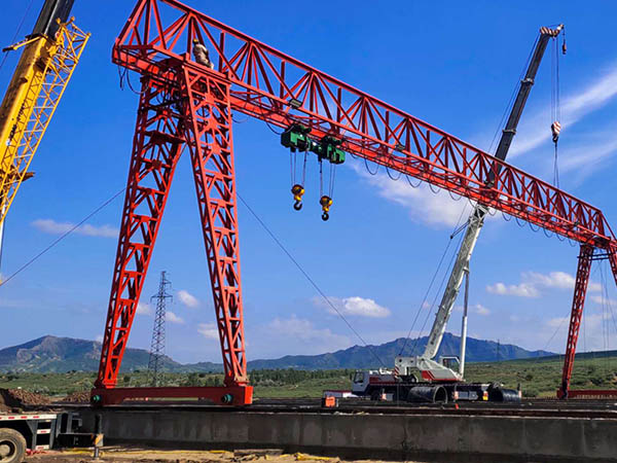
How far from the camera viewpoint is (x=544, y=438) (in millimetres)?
14461

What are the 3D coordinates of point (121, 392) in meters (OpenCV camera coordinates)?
(-6.51, 5.61, 22.64)

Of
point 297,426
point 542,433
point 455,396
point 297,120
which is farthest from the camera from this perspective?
point 455,396

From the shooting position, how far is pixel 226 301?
21297 mm

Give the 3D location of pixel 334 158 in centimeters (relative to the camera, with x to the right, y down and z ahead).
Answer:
(124, -342, 3062)

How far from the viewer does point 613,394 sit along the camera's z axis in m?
45.0

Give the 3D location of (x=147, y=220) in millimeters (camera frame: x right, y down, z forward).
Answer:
(-6012, -403, 24266)

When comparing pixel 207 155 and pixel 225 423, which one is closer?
pixel 225 423

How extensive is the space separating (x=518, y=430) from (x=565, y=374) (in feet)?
117

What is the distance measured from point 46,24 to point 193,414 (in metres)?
27.3

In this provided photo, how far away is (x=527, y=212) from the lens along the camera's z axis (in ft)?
137

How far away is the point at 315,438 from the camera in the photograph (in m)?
17.1

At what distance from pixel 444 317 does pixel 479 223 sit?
6.56 metres

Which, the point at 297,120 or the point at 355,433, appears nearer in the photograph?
the point at 355,433

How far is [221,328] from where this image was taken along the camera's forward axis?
21.3 m

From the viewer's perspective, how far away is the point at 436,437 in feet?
51.0

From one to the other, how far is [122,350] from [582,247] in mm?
38707

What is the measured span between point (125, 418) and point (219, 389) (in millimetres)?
3052

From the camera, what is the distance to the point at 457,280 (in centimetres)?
4006

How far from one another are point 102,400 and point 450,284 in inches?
929

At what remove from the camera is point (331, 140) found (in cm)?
3023

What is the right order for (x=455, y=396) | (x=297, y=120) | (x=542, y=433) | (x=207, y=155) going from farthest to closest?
(x=455, y=396) > (x=297, y=120) > (x=207, y=155) > (x=542, y=433)
